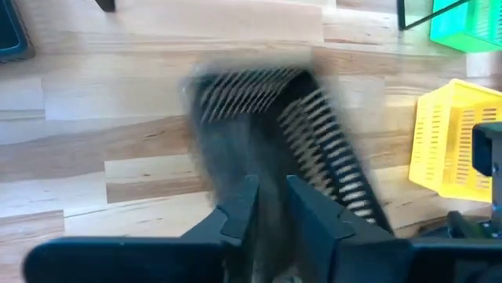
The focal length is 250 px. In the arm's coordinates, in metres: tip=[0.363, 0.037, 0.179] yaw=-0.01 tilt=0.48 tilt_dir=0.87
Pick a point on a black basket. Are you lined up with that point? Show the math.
Black basket: pixel (262, 106)
Spot straight below the gripper: (210, 162)
Gap right in the image: about 0.061 m
Gap up in the image: about 0.066 m
Image right, in the arm's axes = (cos(yaw), sin(yaw)) = (cos(-0.01), sin(-0.01)) = (1.000, -0.010)
Image up, in the arm's axes = (-sin(yaw), cos(yaw)) = (0.010, 1.000)
Move = gap right * image right + gap up * image up = 0.061 * (1.000, -0.010) + 0.066 * (0.010, 1.000) = (0.062, 0.065) m
New position = tip + move = (0.363, 0.037) + (0.062, 0.065) = (0.425, 0.102) m
Distance to move = sqrt(0.062^2 + 0.065^2) = 0.090 m
Lined up (within 0.02 m)? 0.090 >= 0.02, so no
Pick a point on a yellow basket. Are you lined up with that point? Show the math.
Yellow basket: pixel (463, 104)
Spot straight below the gripper: (210, 162)
Gap right in the image: about 0.385 m
Gap up in the image: about 0.080 m
Image right, in the arm's axes = (cos(yaw), sin(yaw)) = (cos(-0.01), sin(-0.01)) = (1.000, -0.010)
Image up, in the arm's axes = (-sin(yaw), cos(yaw)) = (0.010, 1.000)
Move = gap right * image right + gap up * image up = 0.385 * (1.000, -0.010) + 0.080 * (0.010, 1.000) = (0.386, 0.076) m
New position = tip + move = (0.363, 0.037) + (0.386, 0.076) = (0.749, 0.113) m
Distance to move = sqrt(0.386^2 + 0.076^2) = 0.393 m
Lined up (within 0.02 m)? 0.393 >= 0.02, so no
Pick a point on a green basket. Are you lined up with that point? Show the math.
Green basket: pixel (466, 28)
Spot straight below the gripper: (210, 162)
Gap right in the image: about 0.338 m
Gap up in the image: about 0.175 m
Image right, in the arm's axes = (cos(yaw), sin(yaw)) = (cos(-0.01), sin(-0.01)) = (1.000, -0.010)
Image up, in the arm's axes = (-sin(yaw), cos(yaw)) = (0.010, 1.000)
Move = gap right * image right + gap up * image up = 0.338 * (1.000, -0.010) + 0.175 * (0.010, 1.000) = (0.340, 0.172) m
New position = tip + move = (0.363, 0.037) + (0.340, 0.172) = (0.703, 0.209) m
Distance to move = sqrt(0.340^2 + 0.172^2) = 0.381 m
Lined up (within 0.02 m)? 0.381 >= 0.02, so no
